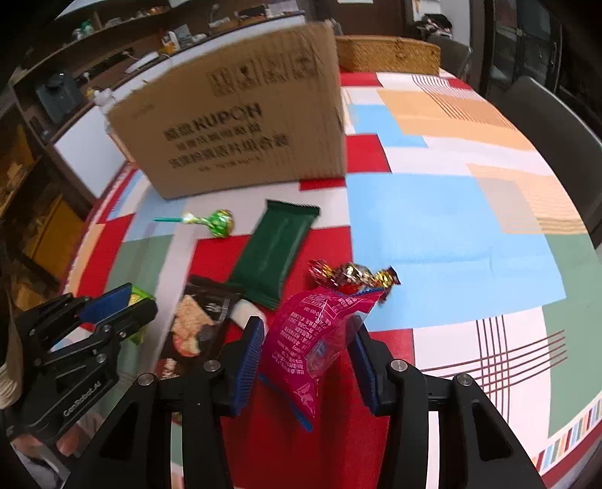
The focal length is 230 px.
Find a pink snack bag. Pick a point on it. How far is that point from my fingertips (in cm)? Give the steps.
Where the fingertips would meet: at (306, 323), depth ≈ 12.9 cm
Pink snack bag: at (312, 328), depth ≈ 10.0 cm
Forward = object depth - fingertip depth = 10.0 - 12.9 = -2.9 cm
Right of the fingertips ≈ 0.2 cm
Down from the fingertips ≈ -0.6 cm
Straight-line distance = √(forward² + right² + down²) = √((-2.9)² + 0.2² + (-0.6)²) = 3.0 cm
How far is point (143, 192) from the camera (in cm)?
30.1
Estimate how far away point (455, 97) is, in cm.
30.8
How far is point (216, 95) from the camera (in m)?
0.14
